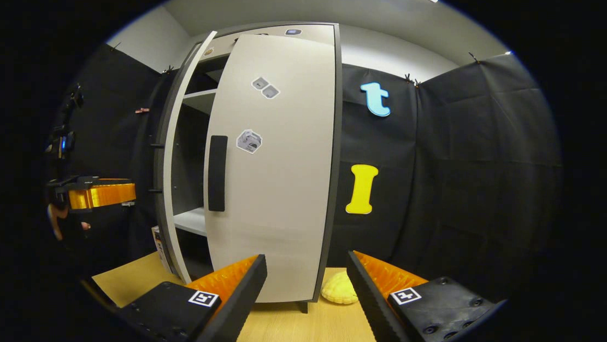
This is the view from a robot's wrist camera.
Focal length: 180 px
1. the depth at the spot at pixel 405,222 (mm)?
936 mm.
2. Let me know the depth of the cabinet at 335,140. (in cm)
35.8 cm.
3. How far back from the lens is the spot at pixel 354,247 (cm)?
97.6 cm.
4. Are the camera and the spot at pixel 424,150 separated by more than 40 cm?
Yes.
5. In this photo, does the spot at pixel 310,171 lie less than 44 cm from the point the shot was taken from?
Yes.
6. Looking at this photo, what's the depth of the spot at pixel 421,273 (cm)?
69.5 cm.
